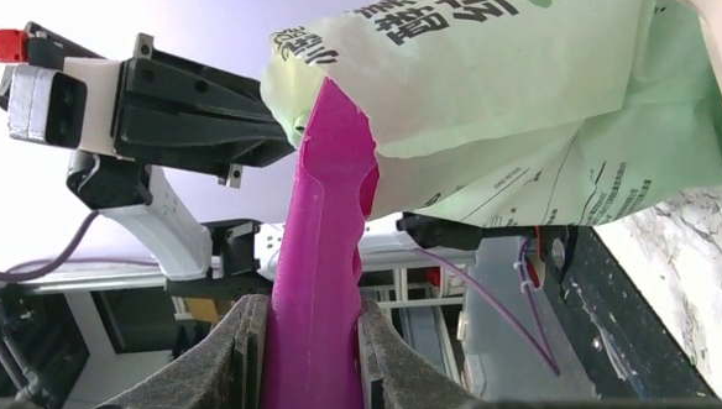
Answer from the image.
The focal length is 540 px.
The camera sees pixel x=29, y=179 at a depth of 880 millimeters.
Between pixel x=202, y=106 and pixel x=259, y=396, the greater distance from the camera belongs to pixel x=202, y=106.
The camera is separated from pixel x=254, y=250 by 654 millimeters.
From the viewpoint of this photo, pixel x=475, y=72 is 201 millimeters away.
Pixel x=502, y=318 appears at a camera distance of 806 millimeters.
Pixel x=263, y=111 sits 342 millimeters from the camera.
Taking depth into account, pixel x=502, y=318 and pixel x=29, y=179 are 807 millimeters apart.
